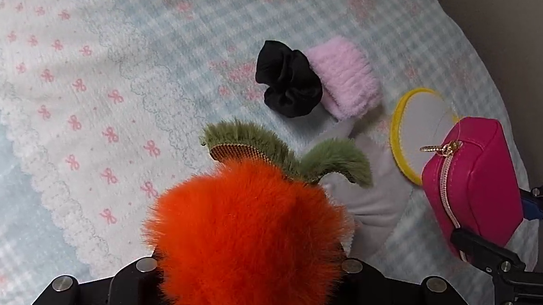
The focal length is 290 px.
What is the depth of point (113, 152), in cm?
24.7
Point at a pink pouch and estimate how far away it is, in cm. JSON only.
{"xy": [470, 183], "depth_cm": 12.8}
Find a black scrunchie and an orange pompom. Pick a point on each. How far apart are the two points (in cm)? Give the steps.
Black scrunchie: pixel (295, 90), depth: about 24.2 cm
Orange pompom: pixel (246, 240), depth: about 6.4 cm
Gap in the image plane: about 7.6 cm
Depth gap = 24.2 - 6.4 = 17.8 cm
Distance = sqrt(gap in the image plane^2 + depth gap^2) = sqrt(7.6^2 + 17.8^2) = 19.4 cm
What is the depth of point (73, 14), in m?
0.25
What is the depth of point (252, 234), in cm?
6.5
